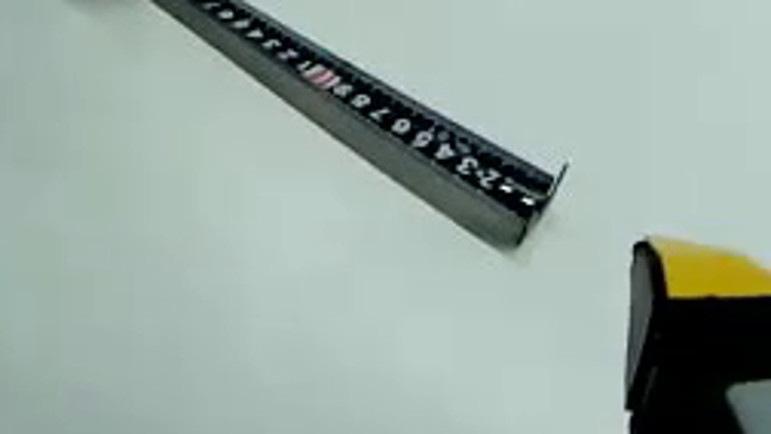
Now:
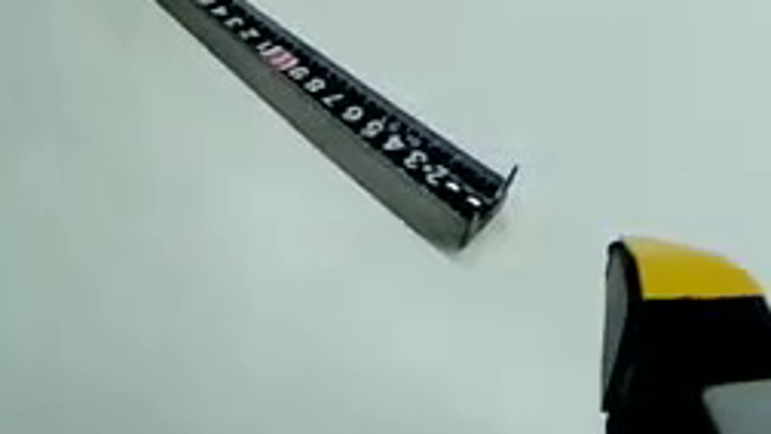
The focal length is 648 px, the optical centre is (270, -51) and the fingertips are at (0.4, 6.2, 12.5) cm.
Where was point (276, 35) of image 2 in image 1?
[316, 54]
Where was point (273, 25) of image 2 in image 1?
[312, 45]
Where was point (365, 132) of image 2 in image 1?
[416, 143]
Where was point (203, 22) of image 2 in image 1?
[238, 45]
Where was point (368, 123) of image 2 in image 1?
[417, 134]
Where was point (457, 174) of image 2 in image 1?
[509, 176]
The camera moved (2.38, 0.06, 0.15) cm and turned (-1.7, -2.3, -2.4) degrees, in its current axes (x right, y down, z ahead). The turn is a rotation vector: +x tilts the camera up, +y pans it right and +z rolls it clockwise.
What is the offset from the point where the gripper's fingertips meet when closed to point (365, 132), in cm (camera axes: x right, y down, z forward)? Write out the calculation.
Same point in image 1: (416, 143)
Lens distortion: small
Corrected for the turn = (416, 143) rotated by (1.7, 2.3, 2.4) degrees = (434, 130)
Parallax in x = 434 - 365 = 69 px
Pixels from centre = 434 - 270 = 164 px
Depth = (focal length · move right - pixels from centre · move ahead) / parallax = (648 · 2.38 - 164 · 0.15) / 69 = (1542.24 - 24.6) / 69 = 1517.64 / 69 = 22.0 cm
Right of the camera ≈ 3.4 cm
Down from the camera ≈ 6.5 cm
From the fingertips = (right, down, depth) - fingertips = (3.4, 6.5, 22.0) - (0.4, 6.2, 12.5) = (3.0, 0.3, 9.5) cm
Between the fingers? no
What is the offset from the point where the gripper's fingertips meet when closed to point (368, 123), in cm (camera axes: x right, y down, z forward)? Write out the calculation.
Same point in image 1: (417, 134)
Lens distortion: small
Corrected for the turn = (417, 134) rotated by (1.7, 2.3, 2.4) degrees = (436, 122)
Parallax in x = 436 - 368 = 68 px
Pixels from centre = 436 - 270 = 166 px
Depth = (focal length · move right - pixels from centre · move ahead) / parallax = (648 · 2.38 - 166 · 0.15) / 68 = (1542.24 - 24.9) / 68 = 1517.34 / 68 = 22.3 cm
Right of the camera ≈ 3.5 cm
Down from the camera ≈ 6.2 cm
From the fingertips = (right, down, depth) - fingertips = (3.5, 6.2, 22.3) - (0.4, 6.2, 12.5) = (3.1, 0.0, 9.8) cm
Between the fingers? no
